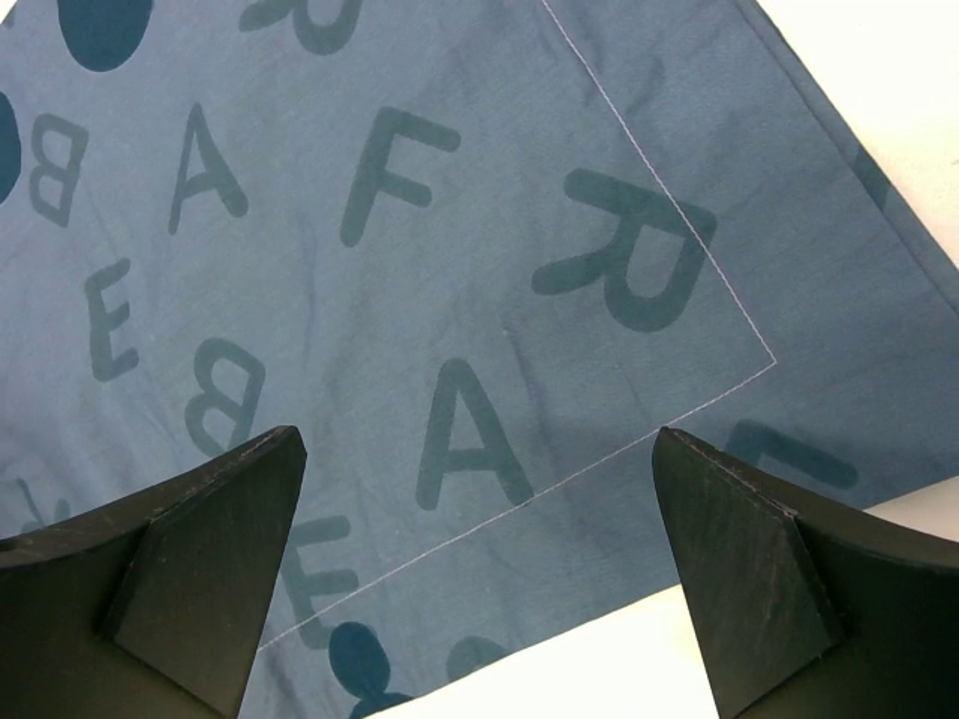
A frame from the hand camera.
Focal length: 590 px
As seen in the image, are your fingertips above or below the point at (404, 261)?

below

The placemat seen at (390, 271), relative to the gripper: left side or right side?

left

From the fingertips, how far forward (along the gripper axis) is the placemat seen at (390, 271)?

10.5 centimeters

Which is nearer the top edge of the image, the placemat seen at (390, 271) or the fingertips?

the placemat seen at (390, 271)

